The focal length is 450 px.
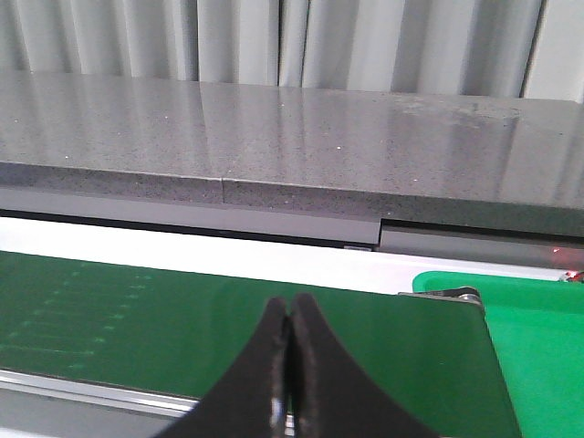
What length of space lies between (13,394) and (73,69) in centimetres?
110.3

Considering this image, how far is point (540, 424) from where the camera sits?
382 mm

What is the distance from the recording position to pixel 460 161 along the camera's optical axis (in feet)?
2.280

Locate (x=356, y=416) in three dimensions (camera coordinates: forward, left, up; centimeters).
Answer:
(6.4, -1.0, -3.0)

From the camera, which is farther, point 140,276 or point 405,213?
point 405,213

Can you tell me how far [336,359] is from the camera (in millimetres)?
82

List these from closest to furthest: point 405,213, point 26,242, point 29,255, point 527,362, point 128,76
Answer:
point 527,362
point 29,255
point 405,213
point 26,242
point 128,76

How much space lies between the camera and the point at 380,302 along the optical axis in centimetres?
42.0

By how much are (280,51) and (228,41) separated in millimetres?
139

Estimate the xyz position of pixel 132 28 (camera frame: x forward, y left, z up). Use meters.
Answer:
(1.146, 0.395, 0.454)

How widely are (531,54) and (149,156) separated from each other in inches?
36.16

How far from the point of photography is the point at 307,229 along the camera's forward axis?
0.637 m

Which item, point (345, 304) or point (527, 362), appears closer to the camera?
point (345, 304)

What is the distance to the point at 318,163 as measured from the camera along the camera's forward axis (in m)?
0.670

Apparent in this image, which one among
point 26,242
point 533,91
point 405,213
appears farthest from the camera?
point 533,91

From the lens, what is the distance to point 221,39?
113.9cm

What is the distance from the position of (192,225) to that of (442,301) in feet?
1.239

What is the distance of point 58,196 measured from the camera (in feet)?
2.195

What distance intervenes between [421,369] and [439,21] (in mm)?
936

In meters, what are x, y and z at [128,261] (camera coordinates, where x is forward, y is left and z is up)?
(0.596, 0.213, -0.070)

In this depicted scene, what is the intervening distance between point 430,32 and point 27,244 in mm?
950

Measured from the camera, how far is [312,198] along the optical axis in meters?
0.603

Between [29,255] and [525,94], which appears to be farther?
[525,94]
